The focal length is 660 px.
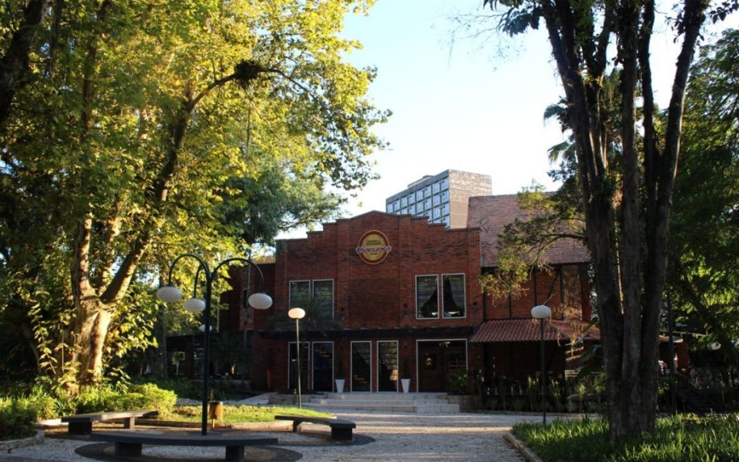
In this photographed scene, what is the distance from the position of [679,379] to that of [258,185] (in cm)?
1736

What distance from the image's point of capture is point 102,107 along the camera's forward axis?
13.9 metres

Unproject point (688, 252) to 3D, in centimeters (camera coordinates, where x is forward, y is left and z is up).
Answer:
(1677, -806, -55)

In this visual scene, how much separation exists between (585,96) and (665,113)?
851 cm

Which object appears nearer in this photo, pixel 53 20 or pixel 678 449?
pixel 678 449

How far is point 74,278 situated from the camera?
50.0 ft

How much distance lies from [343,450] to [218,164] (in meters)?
8.66

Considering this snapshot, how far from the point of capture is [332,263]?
100 ft

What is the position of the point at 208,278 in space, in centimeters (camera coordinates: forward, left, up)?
(1142, 277, -81)

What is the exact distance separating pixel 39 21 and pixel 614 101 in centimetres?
906

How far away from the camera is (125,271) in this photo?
16016 mm

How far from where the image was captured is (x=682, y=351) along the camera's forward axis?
29.5m

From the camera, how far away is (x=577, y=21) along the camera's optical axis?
927 cm

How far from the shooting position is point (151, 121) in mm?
15938

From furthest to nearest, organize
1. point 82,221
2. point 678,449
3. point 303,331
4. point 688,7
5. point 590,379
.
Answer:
point 303,331
point 590,379
point 82,221
point 688,7
point 678,449

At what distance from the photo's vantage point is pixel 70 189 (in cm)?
1120

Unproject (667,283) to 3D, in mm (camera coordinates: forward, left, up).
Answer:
(16141, -7235, -1279)

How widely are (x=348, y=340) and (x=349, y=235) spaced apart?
4.76 meters

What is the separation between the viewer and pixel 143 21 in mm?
13469

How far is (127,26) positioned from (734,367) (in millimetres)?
16694

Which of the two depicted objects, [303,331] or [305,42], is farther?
[303,331]

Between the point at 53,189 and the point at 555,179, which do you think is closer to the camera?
the point at 53,189

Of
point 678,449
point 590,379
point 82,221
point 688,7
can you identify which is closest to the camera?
point 678,449
